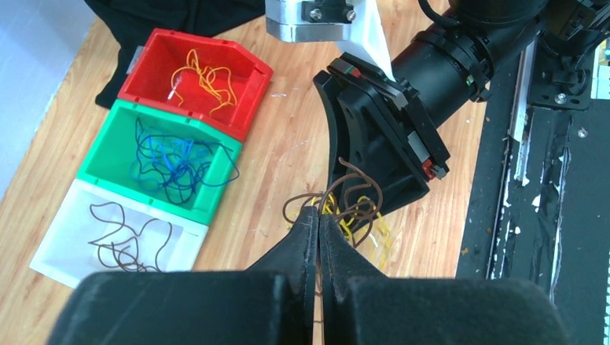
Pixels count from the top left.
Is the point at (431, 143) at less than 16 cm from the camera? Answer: nope
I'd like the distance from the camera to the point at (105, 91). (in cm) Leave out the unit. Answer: 58.6
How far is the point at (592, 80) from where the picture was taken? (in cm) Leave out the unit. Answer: 41.5
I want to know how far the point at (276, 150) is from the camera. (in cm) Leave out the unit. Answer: 49.3
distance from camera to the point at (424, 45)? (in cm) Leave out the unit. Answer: 21.8
